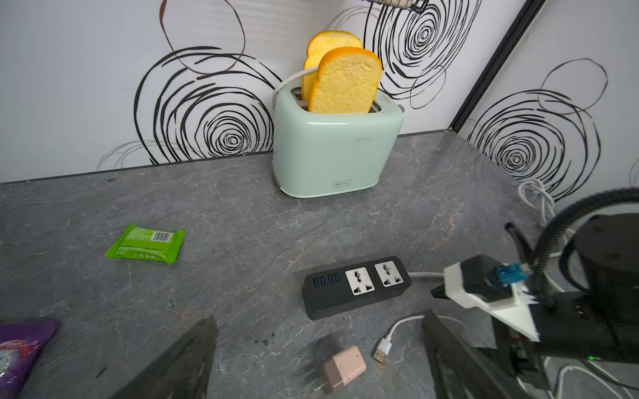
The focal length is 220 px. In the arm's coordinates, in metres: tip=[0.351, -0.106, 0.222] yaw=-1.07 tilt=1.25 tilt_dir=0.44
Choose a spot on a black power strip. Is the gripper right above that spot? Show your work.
Black power strip: at (344, 288)
Going straight down, the gripper lands at: (280, 394)
Offset right in the picture ≈ 0.073 m
Offset up in the picture ≈ 0.106 m
Picture right, in the arm's axes = (cos(yaw), sin(yaw)) = (cos(-1.07), sin(-1.07)) = (0.480, -0.877)
Picture up, in the arm's axes = (-sin(yaw), cos(yaw)) = (0.877, 0.480)
Move = offset right × picture right + offset up × picture up = 0.073 × (0.480, -0.877) + 0.106 × (0.877, 0.480) = (0.128, -0.013) m
Target = tip + move = (0.351, -0.106) + (0.128, -0.013) = (0.479, -0.119) m
Length of the move = √(0.128² + (-0.013)²) = 0.129 m
Lined up (within 0.02 m)? 0.129 ≥ 0.02, so no
